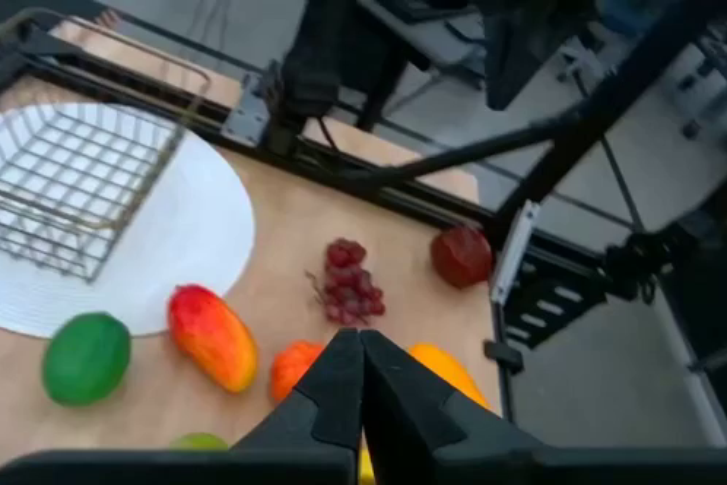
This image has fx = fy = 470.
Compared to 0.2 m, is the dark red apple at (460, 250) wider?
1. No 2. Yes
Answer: 1.
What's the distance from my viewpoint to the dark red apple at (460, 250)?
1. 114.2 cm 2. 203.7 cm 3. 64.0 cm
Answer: 3.
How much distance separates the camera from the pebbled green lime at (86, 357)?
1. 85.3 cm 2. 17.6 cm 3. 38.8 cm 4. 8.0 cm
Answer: 3.
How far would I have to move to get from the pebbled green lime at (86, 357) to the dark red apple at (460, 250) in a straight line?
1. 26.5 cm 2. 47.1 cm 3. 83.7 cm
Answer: 2.
